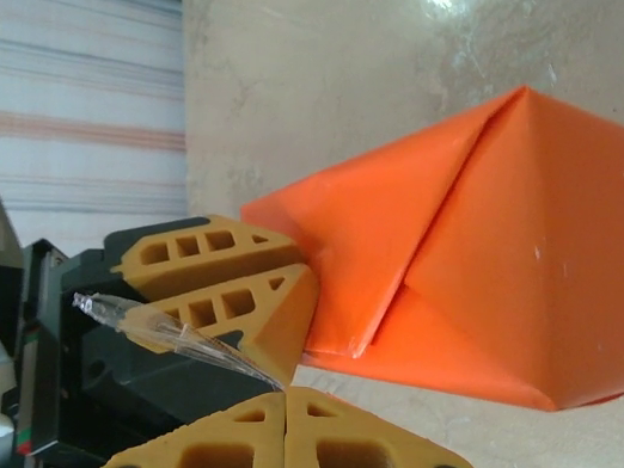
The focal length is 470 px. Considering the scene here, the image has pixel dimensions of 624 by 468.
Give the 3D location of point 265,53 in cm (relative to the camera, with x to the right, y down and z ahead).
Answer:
(-5.0, -19.6, 51.1)

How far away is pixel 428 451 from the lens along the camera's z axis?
6.8 centimetres

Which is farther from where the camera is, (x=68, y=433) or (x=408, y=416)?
(x=408, y=416)

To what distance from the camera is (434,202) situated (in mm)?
119

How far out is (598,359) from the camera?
0.336 ft

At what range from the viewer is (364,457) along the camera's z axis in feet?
0.238

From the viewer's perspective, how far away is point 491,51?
0.927 feet

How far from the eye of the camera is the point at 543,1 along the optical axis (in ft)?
0.846

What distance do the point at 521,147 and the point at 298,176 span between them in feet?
1.172

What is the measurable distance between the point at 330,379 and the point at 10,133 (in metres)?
0.555

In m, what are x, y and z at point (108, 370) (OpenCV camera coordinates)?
(-0.059, 0.040, 0.132)

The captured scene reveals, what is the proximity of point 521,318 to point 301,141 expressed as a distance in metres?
0.370

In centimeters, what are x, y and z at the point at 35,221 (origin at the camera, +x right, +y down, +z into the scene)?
(-39.0, -1.8, 64.0)

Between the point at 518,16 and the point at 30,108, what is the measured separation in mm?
640

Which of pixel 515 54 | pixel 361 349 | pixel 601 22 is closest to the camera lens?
pixel 361 349

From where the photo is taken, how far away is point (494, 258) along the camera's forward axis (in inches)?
4.20

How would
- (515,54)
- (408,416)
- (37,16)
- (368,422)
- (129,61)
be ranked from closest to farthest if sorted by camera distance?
1. (368,422)
2. (515,54)
3. (408,416)
4. (37,16)
5. (129,61)

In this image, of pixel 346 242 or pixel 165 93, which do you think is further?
pixel 165 93

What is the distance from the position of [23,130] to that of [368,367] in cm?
68.0

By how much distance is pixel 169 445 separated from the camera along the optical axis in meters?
0.068

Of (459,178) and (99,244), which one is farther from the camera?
(99,244)

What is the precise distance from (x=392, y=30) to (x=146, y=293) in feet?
0.927

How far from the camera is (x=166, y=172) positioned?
748 mm
